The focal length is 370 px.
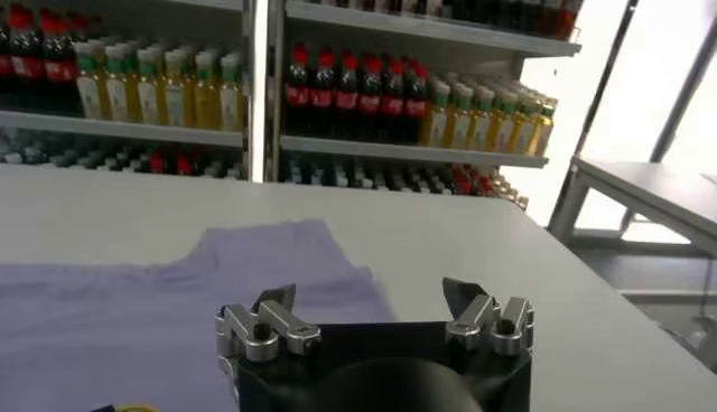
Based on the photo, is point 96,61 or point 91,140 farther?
point 91,140

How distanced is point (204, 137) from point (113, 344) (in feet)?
2.84

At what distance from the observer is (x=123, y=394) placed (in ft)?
0.82

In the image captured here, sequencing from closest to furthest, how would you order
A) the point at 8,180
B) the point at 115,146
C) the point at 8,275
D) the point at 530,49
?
the point at 8,275
the point at 8,180
the point at 530,49
the point at 115,146

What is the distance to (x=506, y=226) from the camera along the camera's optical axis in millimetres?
570

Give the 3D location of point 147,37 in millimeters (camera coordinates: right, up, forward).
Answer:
(-722, 579, 1233)

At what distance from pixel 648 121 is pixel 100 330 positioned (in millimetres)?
2395

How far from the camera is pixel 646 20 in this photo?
1.65 metres

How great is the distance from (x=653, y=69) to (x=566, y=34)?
102.0 cm

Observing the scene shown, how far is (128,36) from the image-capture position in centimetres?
121.8

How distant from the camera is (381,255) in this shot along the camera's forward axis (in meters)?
0.45

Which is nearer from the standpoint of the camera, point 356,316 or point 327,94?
point 356,316

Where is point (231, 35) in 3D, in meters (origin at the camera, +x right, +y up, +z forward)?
(-0.456, 0.607, 1.280)

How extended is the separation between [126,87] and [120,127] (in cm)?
10.7

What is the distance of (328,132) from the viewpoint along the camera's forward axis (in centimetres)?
113.7

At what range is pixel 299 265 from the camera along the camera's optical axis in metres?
0.41

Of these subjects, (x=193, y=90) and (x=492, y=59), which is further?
(x=492, y=59)

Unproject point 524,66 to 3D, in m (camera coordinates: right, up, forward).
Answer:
(0.623, 0.553, 1.420)

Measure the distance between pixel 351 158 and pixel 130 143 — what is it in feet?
2.51

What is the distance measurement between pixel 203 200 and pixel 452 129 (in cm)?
85.3

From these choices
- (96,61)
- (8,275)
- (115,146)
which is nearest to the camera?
(8,275)

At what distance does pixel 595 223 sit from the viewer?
227.7cm

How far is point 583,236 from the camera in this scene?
2273 millimetres
